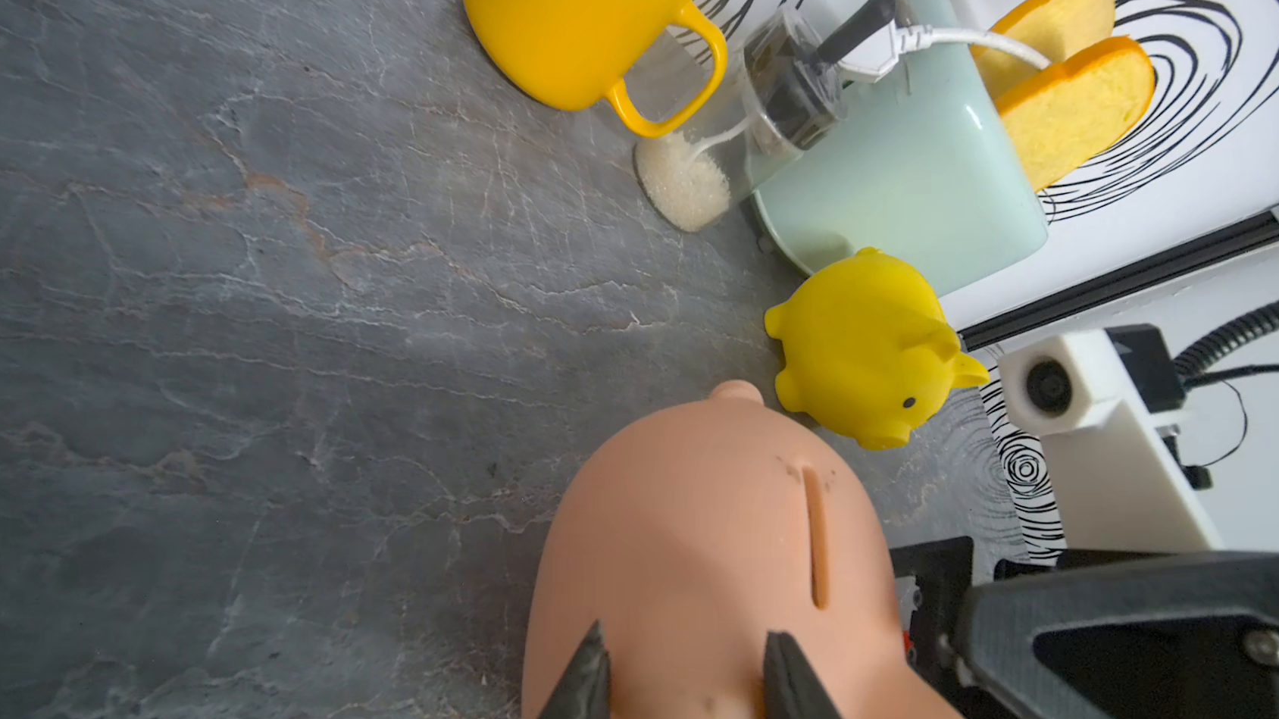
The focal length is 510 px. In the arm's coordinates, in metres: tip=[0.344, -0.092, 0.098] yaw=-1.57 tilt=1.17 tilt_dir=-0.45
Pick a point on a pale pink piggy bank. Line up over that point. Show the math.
Pale pink piggy bank: at (716, 539)
Where the gripper would land: (684, 650)
Error right in the image ≈ 0.007 m
Error up in the image ≈ 0.019 m
Image right, in the arm's axes = (cos(yaw), sin(yaw)) = (cos(-1.57), sin(-1.57)) = (0.001, -1.000)
Image up, in the arm's axes = (-sin(yaw), cos(yaw)) = (1.000, 0.001)
Move = error right · image right + error up · image up = 0.007 · (0.001, -1.000) + 0.019 · (1.000, 0.001) = (0.019, -0.007) m
Goal = tip + move = (0.344, -0.092) + (0.019, -0.007) = (0.363, -0.099) m
Distance to move = √(0.019² + (-0.007)²) = 0.02025 m
Already lined up (within 0.02 m)? 0.02025 ≥ 0.02, so no
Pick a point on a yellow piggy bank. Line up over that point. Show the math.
Yellow piggy bank: at (873, 371)
Where the gripper would land: (684, 650)
Error right in the image ≈ 0.185 m
Error up in the image ≈ 0.137 m
Image right, in the arm's axes = (cos(yaw), sin(yaw)) = (cos(-1.57), sin(-1.57)) = (0.001, -1.000)
Image up, in the arm's axes = (-sin(yaw), cos(yaw)) = (1.000, 0.001)
Move = error right · image right + error up · image up = 0.185 · (0.001, -1.000) + 0.137 · (1.000, 0.001) = (0.137, -0.185) m
Goal = tip + move = (0.344, -0.092) + (0.137, -0.185) = (0.481, -0.277) m
Distance to move = √(0.137² + (-0.185)²) = 0.230 m
Already lined up (within 0.02 m)? 0.230 ≥ 0.02, so no
